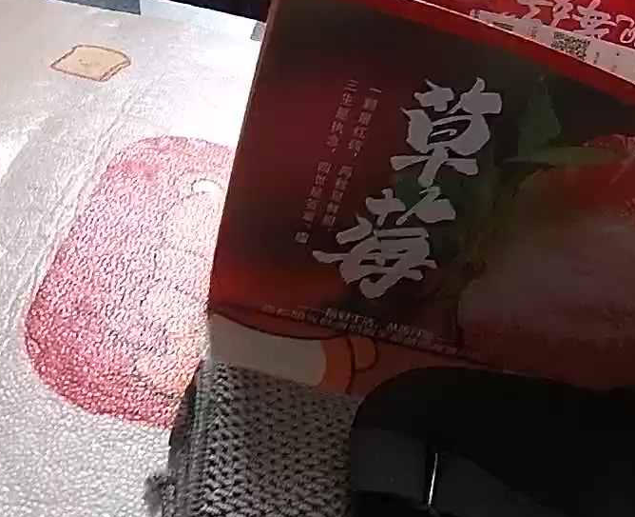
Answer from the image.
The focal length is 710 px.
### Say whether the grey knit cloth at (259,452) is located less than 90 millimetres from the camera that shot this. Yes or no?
no

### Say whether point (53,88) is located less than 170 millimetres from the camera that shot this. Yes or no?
no

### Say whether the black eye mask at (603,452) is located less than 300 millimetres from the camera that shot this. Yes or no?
yes

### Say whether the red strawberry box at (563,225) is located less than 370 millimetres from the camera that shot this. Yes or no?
yes

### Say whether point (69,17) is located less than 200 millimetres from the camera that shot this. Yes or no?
no

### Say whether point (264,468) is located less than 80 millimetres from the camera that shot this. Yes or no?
no

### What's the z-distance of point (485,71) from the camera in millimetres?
about 203 millimetres

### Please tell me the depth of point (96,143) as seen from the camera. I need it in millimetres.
about 332 millimetres

